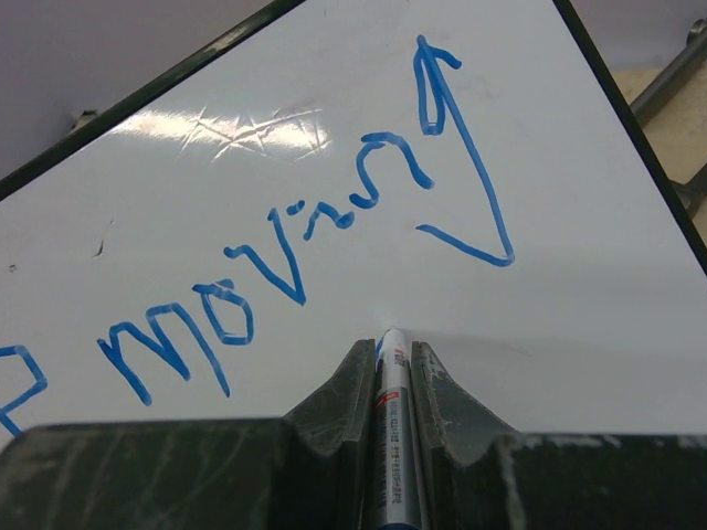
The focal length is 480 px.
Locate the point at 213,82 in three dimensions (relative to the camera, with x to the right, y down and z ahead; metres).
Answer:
(-0.048, -0.063, 0.172)

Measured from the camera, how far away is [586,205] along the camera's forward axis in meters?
0.170

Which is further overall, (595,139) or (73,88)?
(73,88)

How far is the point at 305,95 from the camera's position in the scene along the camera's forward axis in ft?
0.563

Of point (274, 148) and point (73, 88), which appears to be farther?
point (73, 88)

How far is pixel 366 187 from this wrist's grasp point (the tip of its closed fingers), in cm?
6.1

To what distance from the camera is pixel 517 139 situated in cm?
16.8

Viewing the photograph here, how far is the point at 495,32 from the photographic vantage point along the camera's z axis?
0.165m

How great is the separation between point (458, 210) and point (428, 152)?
0.023 metres

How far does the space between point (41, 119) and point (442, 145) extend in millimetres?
808

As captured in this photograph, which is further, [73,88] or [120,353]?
[73,88]

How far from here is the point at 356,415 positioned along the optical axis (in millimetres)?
87

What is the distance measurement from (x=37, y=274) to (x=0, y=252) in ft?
0.044

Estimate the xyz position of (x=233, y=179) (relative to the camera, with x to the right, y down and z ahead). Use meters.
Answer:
(-0.041, -0.030, 0.173)

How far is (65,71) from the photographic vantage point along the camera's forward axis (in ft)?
2.370

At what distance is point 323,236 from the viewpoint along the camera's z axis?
171 mm

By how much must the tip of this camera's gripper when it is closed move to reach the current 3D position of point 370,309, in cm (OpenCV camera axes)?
(-0.7, -1.2, 2.3)

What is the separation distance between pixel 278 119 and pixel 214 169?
0.093 feet

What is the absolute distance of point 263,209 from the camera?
0.564ft

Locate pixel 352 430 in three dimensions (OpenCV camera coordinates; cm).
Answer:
(0.0, 2.7, 8.0)

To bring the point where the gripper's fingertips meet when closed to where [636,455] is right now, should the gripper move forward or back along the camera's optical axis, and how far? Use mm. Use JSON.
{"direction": "back", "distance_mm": 116}

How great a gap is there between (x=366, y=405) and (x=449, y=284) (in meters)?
0.086

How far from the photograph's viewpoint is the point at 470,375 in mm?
174

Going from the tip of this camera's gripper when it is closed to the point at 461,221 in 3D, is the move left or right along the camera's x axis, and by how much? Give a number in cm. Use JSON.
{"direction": "right", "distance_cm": 2.6}

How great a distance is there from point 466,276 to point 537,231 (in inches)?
1.22
